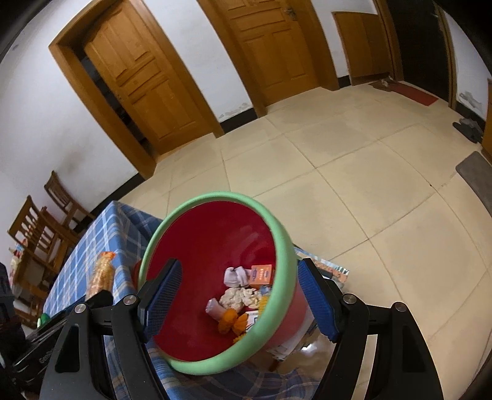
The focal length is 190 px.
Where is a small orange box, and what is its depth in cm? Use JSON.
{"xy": [261, 274], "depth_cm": 38.7}
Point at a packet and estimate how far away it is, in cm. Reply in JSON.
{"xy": [102, 272], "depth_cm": 15.6}
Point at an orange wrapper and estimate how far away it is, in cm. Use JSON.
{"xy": [228, 319], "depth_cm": 34.4}
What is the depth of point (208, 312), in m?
0.351
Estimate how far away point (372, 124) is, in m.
1.005
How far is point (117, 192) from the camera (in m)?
1.898
